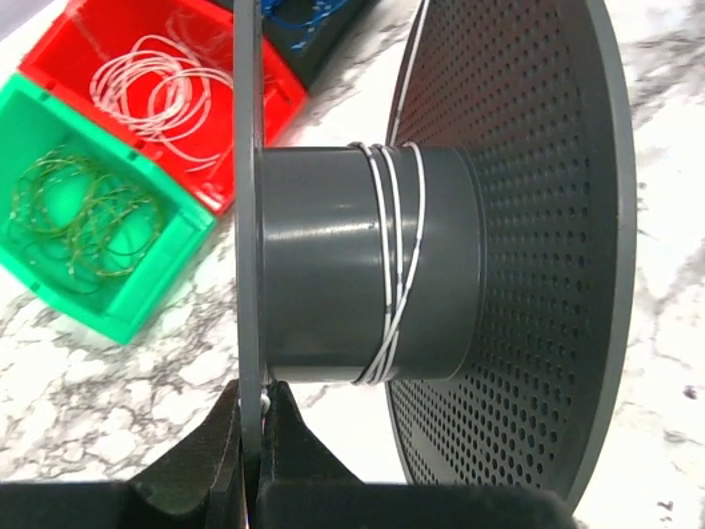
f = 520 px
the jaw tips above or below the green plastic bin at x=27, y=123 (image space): below
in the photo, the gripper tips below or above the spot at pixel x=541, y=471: above
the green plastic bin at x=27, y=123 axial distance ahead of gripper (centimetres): 30.7
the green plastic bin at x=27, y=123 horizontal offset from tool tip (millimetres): left 197
